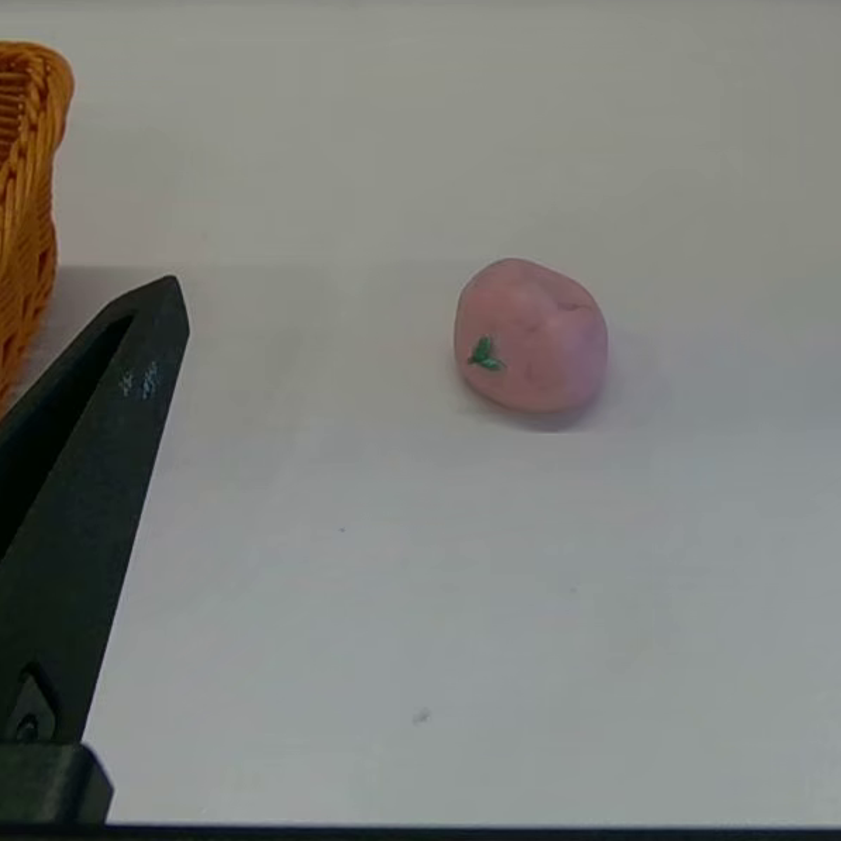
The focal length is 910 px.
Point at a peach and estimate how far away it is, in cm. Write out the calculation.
Location: (528, 337)
Endpoints: (454, 325), (607, 352)
Size in the image = sqrt((607 - 454)**2 + (352 - 325)**2) = 155 px
Actual size ~ 5.6 cm
Distance = focal length * actual size / size in the image = 910 * 5.6 / 155 = 32.9 cm
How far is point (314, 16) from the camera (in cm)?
62.8
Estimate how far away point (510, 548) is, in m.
0.294
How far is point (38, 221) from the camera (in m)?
0.341
